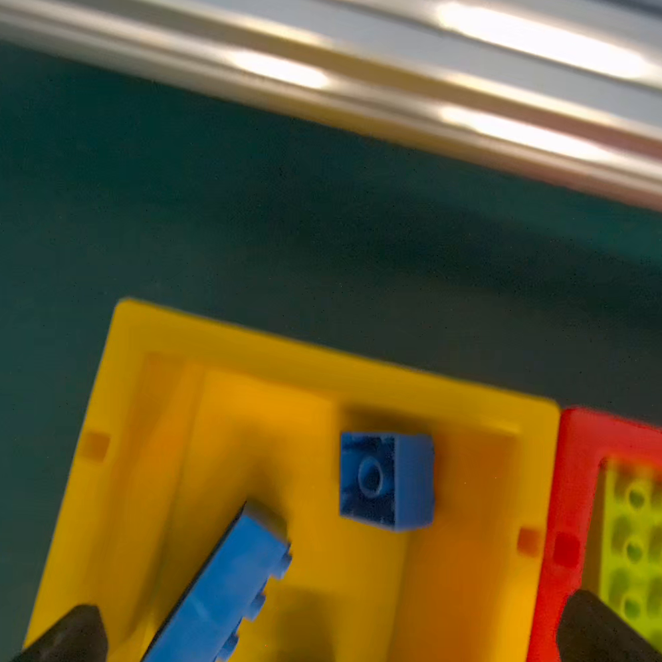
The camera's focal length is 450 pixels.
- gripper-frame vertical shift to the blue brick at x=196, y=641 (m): down by 0.06
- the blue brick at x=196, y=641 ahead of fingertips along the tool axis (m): 0.03
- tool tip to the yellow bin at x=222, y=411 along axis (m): 0.10
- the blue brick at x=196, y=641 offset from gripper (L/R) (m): left by 0.04
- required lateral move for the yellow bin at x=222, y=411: left
